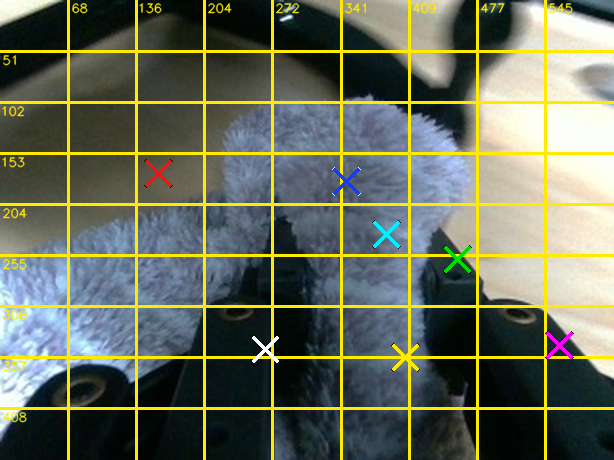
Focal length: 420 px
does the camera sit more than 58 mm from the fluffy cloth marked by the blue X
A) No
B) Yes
B
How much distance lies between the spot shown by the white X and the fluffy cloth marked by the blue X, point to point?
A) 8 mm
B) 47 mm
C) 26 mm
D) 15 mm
B
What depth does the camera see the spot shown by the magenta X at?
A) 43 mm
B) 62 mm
B
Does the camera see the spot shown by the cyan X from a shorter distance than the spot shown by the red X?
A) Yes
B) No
A
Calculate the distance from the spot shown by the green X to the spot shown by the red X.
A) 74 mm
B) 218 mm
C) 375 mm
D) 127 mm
D
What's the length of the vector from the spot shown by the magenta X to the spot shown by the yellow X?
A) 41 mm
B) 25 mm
B
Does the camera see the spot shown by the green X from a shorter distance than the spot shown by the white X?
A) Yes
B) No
B
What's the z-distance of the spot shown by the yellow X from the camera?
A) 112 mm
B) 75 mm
B
